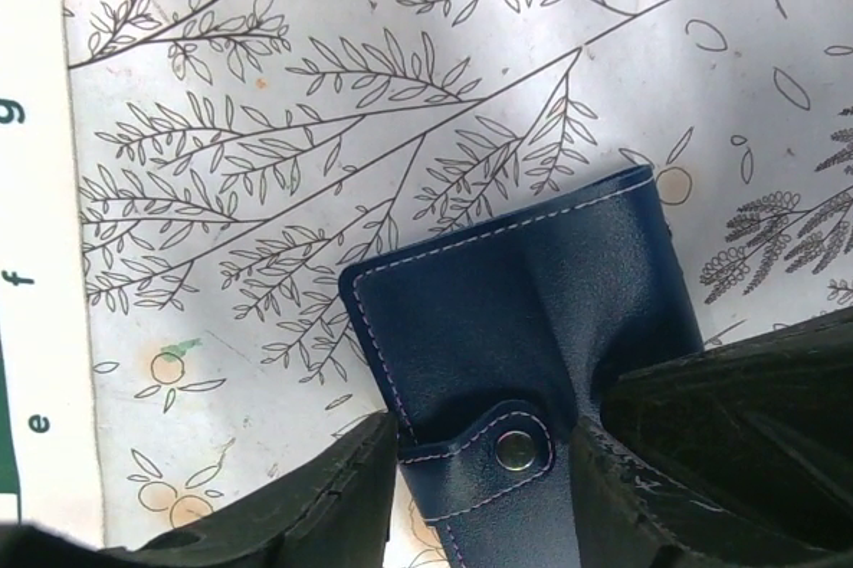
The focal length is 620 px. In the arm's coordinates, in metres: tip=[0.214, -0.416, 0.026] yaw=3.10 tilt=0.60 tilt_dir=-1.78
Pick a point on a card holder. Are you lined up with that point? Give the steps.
Card holder: at (509, 322)
Spot straight below the gripper: (479, 428)
Error right in the image ≈ 0.007 m
Error up in the image ≈ 0.025 m
Image right, in the arm's axes = (cos(yaw), sin(yaw)) = (cos(3.10), sin(3.10)) = (-0.999, 0.042)
Image up, in the arm's axes = (-sin(yaw), cos(yaw)) = (-0.042, -0.999)
Move = error right × image right + error up × image up = 0.007 × (-0.999, 0.042) + 0.025 × (-0.042, -0.999) = (-0.008, -0.025) m
Target = tip + move = (0.214, -0.416) + (-0.008, -0.025) = (0.206, -0.441) m
Length of the move = √((-0.008)² + (-0.025)²) = 0.026 m
Lined up (within 0.02 m)? 0.026 ≥ 0.02, so no
